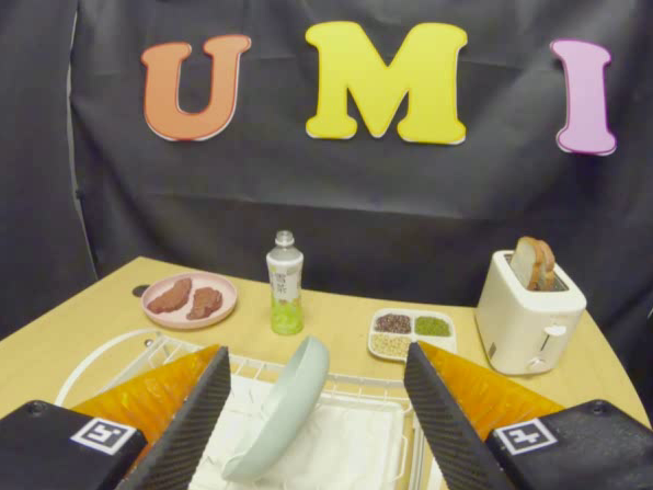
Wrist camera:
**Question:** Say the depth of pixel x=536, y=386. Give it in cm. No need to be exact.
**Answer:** Approximately 47 centimetres.

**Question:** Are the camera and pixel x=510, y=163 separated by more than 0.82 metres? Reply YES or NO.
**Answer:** NO

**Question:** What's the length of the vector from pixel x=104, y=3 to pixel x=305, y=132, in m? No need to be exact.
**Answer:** I get 0.75 metres.

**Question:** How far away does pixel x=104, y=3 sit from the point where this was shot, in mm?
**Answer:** It's 586 millimetres away.

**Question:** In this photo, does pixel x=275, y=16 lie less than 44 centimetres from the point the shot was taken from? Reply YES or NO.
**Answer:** NO

